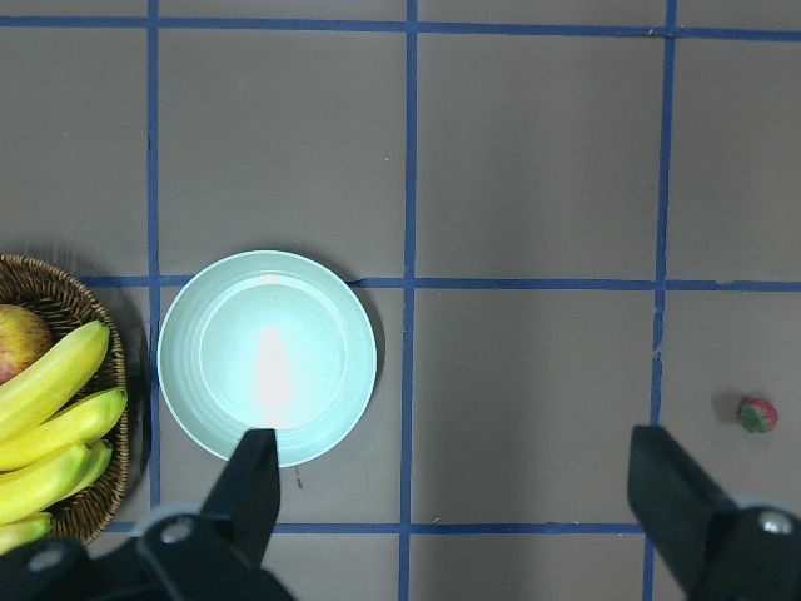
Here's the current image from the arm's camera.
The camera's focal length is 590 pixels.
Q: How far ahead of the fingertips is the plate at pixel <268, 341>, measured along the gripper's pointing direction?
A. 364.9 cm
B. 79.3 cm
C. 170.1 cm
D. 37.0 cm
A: D
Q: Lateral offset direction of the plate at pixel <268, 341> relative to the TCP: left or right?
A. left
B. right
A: A
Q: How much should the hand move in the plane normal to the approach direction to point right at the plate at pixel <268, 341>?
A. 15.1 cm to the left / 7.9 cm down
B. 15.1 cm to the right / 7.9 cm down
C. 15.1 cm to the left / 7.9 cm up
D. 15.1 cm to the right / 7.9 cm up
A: A
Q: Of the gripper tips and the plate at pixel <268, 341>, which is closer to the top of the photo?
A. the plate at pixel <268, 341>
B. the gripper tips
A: A
